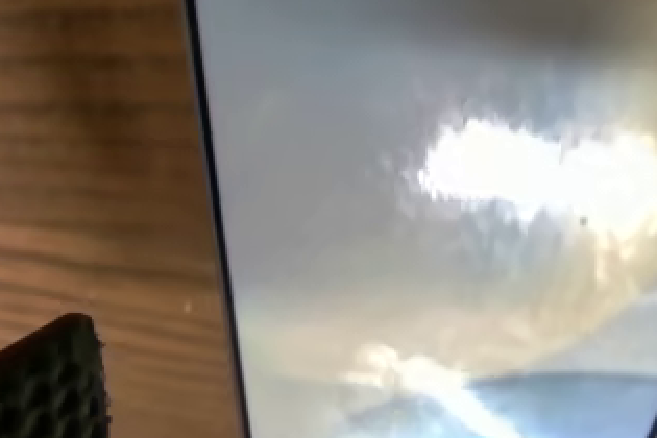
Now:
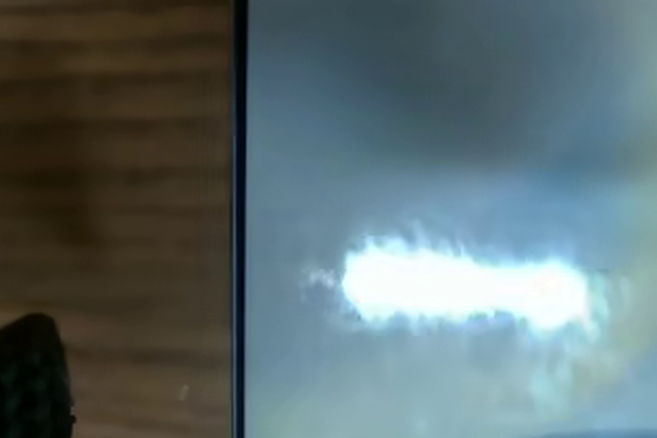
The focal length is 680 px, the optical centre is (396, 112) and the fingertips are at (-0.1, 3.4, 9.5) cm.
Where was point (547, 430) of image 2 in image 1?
[535, 367]
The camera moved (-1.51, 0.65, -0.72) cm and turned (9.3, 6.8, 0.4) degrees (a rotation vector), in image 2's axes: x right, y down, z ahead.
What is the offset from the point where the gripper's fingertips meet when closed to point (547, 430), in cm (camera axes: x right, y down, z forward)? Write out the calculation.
Match in image 1: (535, 367)
Lens distortion: small
Without the rotation = (535, 367) rotated by (-9.3, -6.8, -0.4) degrees = (462, 495)
Parallax in x = 462 − 547 = -85 px
Pixels from centre = 462 − 396 = 66 px
Depth = (focal length × move right − pixels from centre × move ahead) ÷ parallax = (680 × (-1.51) − 66 × (-0.72)) ÷ (-85) = (-1026.8 − (-47.52)) ÷ (-85) = -979.28 ÷ (-85) = 11.5 cm
Right of the camera = (x − centre x) × depth ÷ focal length = (547 − 396) × 11.5 ÷ 680 = 2.6 cm
Down from the camera = (y − centre y) × depth ÷ focal length = (430 − 112) × 11.5 ÷ 680 = 5.4 cm
From the fingertips = (right, down, depth) − fingertips = (2.6, 5.4, 11.5) − (-0.1, 3.4, 9.5) = (2.7, 2.0, 2.0) cm
Is that point where the fingertips would close? no
